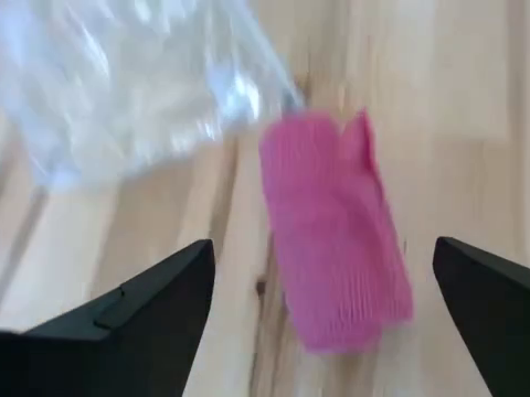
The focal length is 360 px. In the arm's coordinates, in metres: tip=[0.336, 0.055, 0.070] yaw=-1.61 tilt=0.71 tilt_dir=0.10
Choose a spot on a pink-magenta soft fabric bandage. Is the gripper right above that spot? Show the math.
Pink-magenta soft fabric bandage: at (339, 255)
Where the gripper would land: (329, 275)
Offset right in the picture ≈ 0.005 m
Offset up in the picture ≈ 0.008 m
Picture right, in the arm's axes = (cos(yaw), sin(yaw)) = (cos(-1.61), sin(-1.61)) = (-0.039, -0.999)
Picture up, in the arm's axes = (-sin(yaw), cos(yaw)) = (0.999, -0.039)
Move = offset right × picture right + offset up × picture up = 0.005 × (-0.039, -0.999) + 0.008 × (0.999, -0.039) = (0.008, -0.005) m
Goal = tip + move = (0.336, 0.055) + (0.008, -0.005) = (0.344, 0.050) m
Length of the move = √(0.008² + (-0.005)²) = 0.009 m
Lined up (within 0.02 m)? 0.009 < 0.02, so yes
